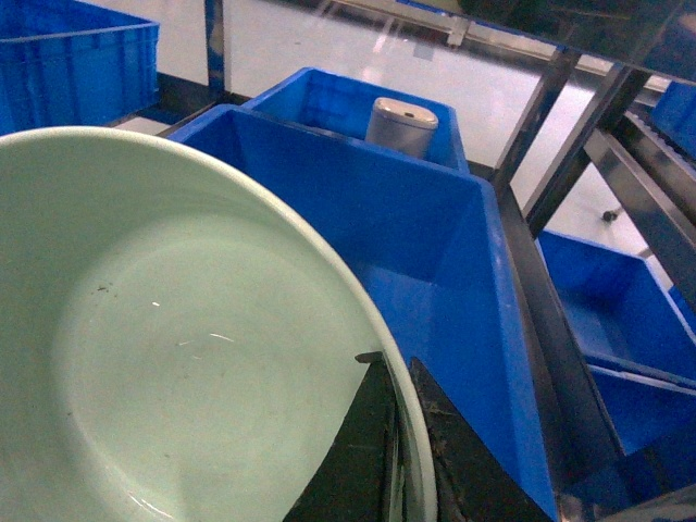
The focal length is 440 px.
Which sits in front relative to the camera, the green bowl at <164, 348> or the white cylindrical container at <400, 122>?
the green bowl
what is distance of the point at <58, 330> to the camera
114 millimeters
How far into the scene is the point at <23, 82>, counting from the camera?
627 millimeters
